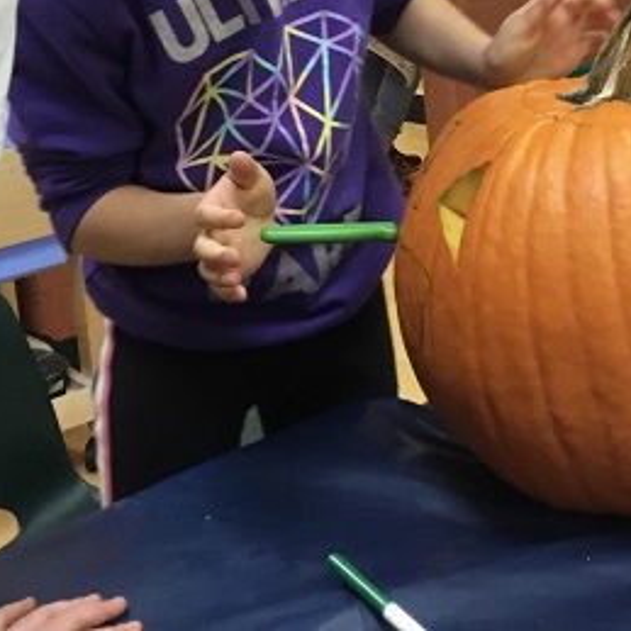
Prompt: quick q: the dark pants farther from cam than the surface at (566, 286)?
Response: yes

Prompt: What is the distance between the camera and the surface at (488, 271)? Round it.
Response: Looking through the camera, the surface at (488, 271) is about 1.7 m away.

Prompt: If I'm looking through this camera, how far away is the surface at (159, 174)? Round it.
Response: Seen from the camera, the surface at (159, 174) lies at a depth of 1.9 m.

